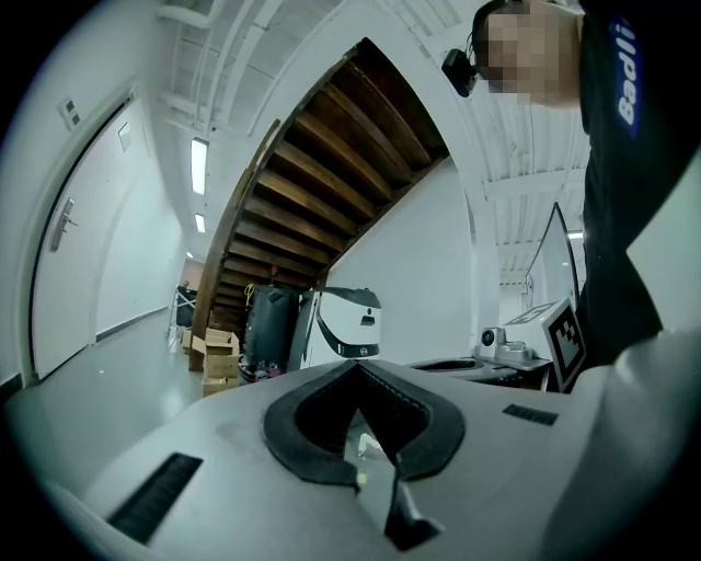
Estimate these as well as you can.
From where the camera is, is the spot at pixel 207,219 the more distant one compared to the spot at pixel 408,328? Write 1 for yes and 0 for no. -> 1
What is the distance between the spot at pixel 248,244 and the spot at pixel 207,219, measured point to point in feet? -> 9.9 ft
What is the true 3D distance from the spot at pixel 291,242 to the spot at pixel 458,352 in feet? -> 6.1 ft
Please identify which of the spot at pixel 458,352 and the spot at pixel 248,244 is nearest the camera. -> the spot at pixel 458,352
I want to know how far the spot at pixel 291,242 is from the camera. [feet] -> 5.8 ft
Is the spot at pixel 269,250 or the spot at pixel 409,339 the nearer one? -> the spot at pixel 409,339
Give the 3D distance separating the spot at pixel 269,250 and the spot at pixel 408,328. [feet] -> 5.5 ft
